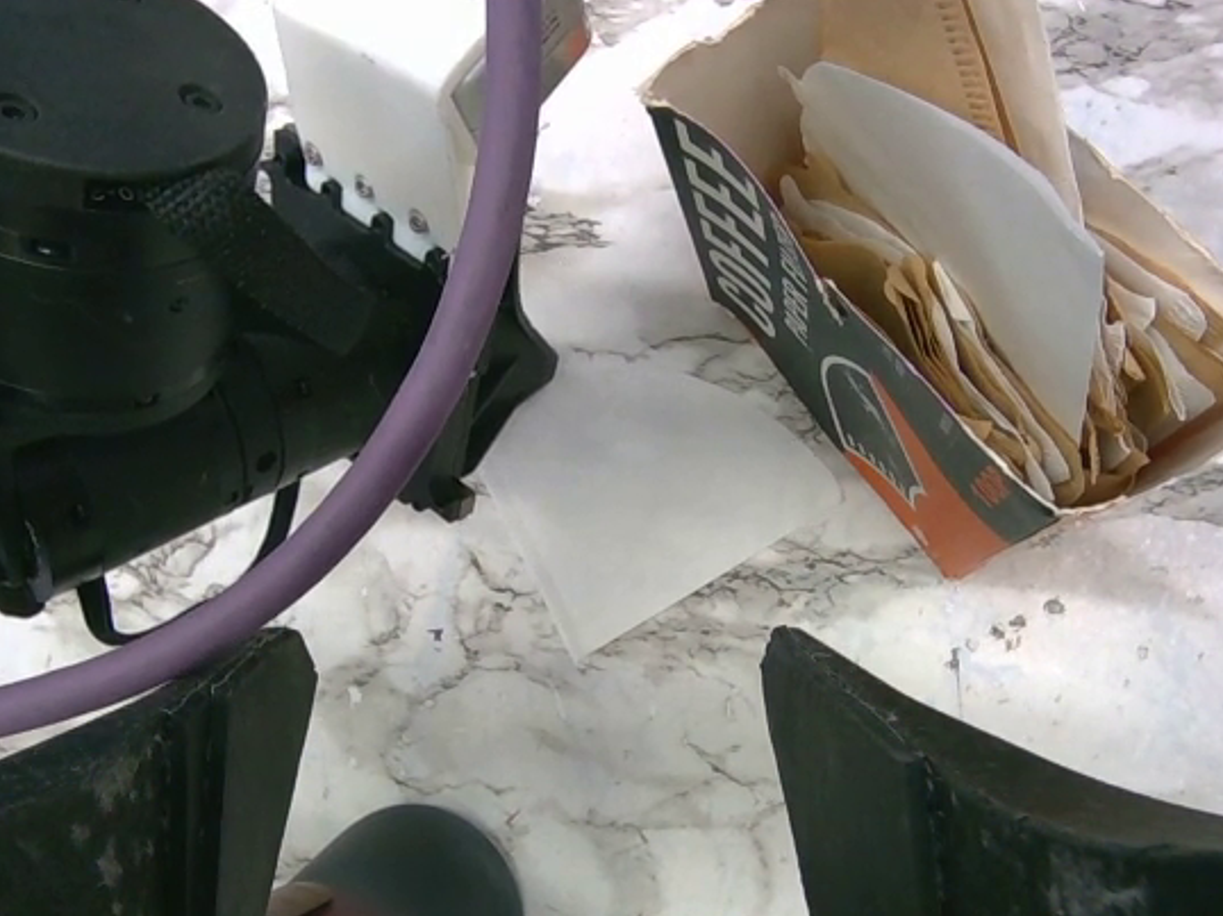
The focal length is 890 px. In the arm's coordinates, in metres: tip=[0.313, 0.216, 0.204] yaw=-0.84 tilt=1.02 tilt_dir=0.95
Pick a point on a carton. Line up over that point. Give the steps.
Carton: pixel (724, 110)
Spot straight below the gripper: (727, 642)
Offset right in the picture ≈ 0.025 m
Offset up in the picture ≈ 0.134 m
Picture right, in the arm's axes = (cos(yaw), sin(yaw)) = (cos(-0.84), sin(-0.84)) = (0.667, -0.745)
Picture up, in the arm's axes = (-sin(yaw), cos(yaw)) = (0.745, 0.667)
Move = offset right × picture right + offset up × picture up = 0.025 × (0.667, -0.745) + 0.134 × (0.745, 0.667) = (0.117, 0.071) m
New position = tip + move = (0.313, 0.216) + (0.117, 0.071) = (0.430, 0.287) m
Distance to move = √(0.117² + 0.071²) = 0.137 m
Lined up already (within 0.02 m)? 0.137 ≥ 0.02, so no
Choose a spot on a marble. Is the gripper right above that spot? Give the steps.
Marble: pixel (1117, 644)
Spot straight below the gripper: (727, 642)
Offset right in the picture ≈ 0.125 m
Offset up in the picture ≈ -0.002 m
Picture right, in the arm's axes = (cos(yaw), sin(yaw)) = (cos(-0.84), sin(-0.84)) = (0.667, -0.745)
Picture up, in the arm's axes = (-sin(yaw), cos(yaw)) = (0.745, 0.667)
Move = offset right × picture right + offset up × picture up = 0.125 × (0.667, -0.745) + (-0.002) × (0.745, 0.667) = (0.082, -0.094) m
New position = tip + move = (0.313, 0.216) + (0.082, -0.094) = (0.395, 0.122) m
Distance to move = √(0.082² + (-0.094)²) = 0.125 m
Lined up (within 0.02 m)? 0.125 ≥ 0.02, so no
